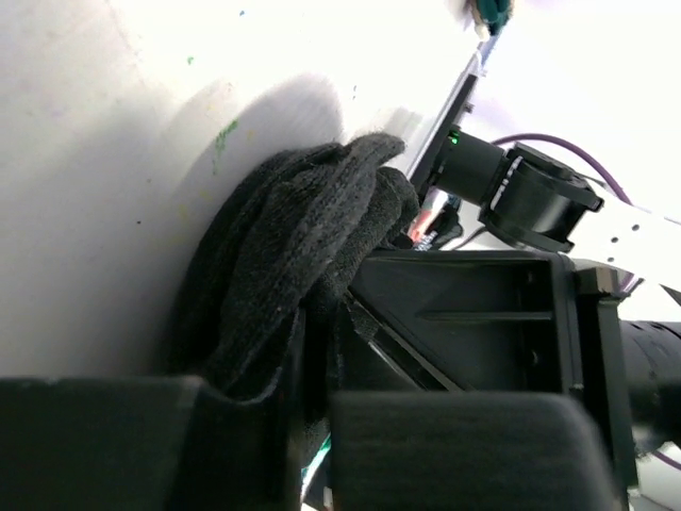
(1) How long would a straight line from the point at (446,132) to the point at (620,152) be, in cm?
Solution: roughly 41.0 cm
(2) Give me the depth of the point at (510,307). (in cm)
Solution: About 15.7 cm.
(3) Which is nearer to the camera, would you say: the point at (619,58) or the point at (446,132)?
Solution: The nearer one is the point at (446,132).
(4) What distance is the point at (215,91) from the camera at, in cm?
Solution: 6.7 cm from the camera.
